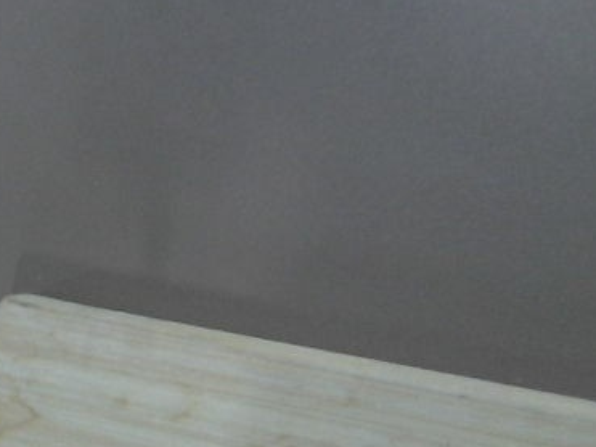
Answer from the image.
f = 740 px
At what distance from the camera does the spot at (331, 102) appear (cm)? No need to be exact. 24 centimeters
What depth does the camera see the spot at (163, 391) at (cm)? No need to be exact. 22 centimeters
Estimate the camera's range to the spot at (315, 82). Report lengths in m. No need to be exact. 0.24 meters
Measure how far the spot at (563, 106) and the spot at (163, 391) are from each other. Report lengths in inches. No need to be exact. 6 inches
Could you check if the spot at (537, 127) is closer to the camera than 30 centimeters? Yes
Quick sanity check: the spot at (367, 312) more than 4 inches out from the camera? Yes
